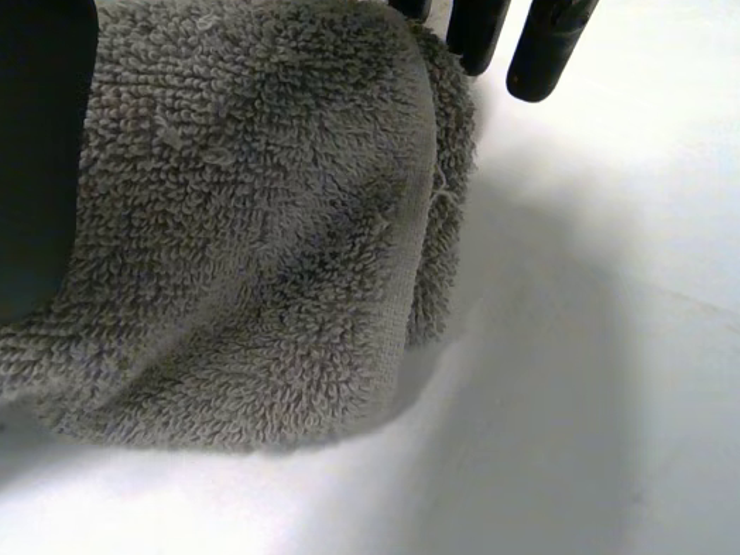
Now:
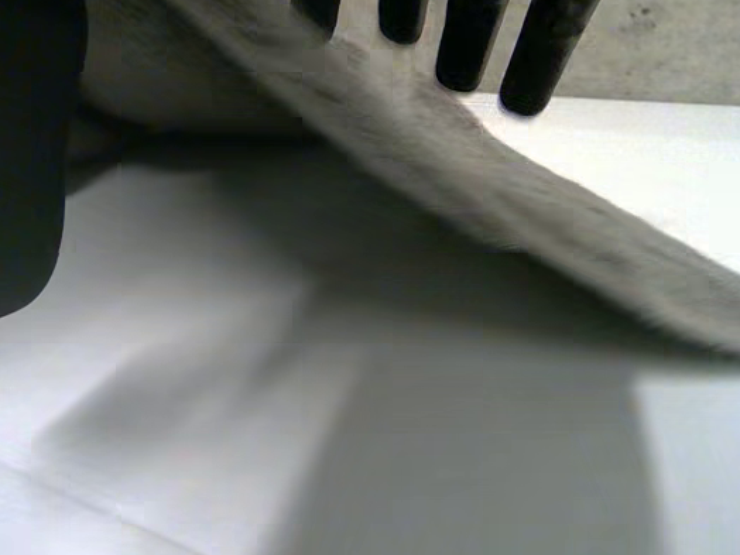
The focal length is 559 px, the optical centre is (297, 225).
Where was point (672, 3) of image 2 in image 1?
out of view
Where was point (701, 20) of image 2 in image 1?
out of view
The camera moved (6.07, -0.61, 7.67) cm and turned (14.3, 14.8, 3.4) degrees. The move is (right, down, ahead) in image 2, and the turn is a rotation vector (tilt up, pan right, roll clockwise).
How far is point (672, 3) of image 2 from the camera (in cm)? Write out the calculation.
In image 1: out of view, so can't triangulate
Depth by eye ≈ 47.3 cm
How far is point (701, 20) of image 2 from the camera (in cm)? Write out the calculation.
In image 1: out of view, so can't triangulate
Depth by eye ≈ 46.8 cm
